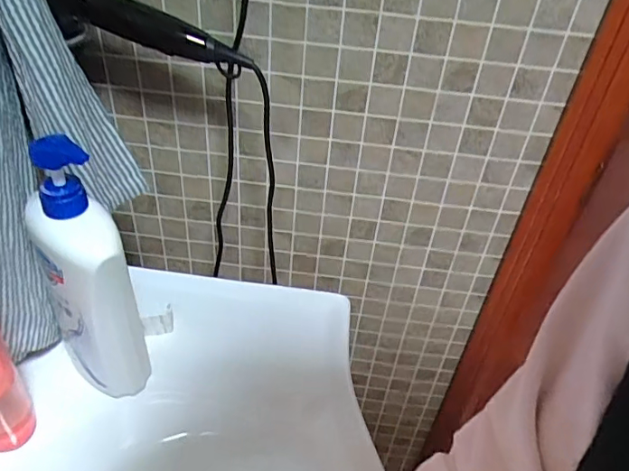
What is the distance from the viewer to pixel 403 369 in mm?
1006

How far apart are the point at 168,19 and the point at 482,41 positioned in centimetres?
35.2

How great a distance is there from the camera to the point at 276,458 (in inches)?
21.82

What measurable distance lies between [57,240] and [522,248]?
0.609m

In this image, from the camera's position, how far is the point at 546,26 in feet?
1.947

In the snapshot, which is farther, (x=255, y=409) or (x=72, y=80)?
(x=255, y=409)

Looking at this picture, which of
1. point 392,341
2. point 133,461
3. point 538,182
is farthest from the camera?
point 392,341

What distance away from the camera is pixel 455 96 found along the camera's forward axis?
63.7 centimetres

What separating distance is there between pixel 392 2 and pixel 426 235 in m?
0.343

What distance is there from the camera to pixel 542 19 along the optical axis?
1.929 feet

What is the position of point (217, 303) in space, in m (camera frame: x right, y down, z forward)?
(-0.126, 0.089, 0.685)

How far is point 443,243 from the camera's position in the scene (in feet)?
2.608

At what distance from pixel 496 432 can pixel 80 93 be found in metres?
0.432

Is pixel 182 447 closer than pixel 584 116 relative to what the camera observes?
Yes

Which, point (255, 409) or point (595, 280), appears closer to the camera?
point (595, 280)

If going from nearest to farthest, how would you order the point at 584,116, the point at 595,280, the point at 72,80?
the point at 595,280
the point at 72,80
the point at 584,116

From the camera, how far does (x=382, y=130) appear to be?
26.74 inches

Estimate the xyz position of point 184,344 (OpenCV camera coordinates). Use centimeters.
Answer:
(-16.1, 13.6, 65.6)

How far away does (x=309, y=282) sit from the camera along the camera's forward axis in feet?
2.863

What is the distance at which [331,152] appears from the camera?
712mm

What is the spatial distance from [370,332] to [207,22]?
574 millimetres

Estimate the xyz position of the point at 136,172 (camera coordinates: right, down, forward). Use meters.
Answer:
(-0.184, -0.065, 0.543)

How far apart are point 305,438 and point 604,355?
0.395 metres
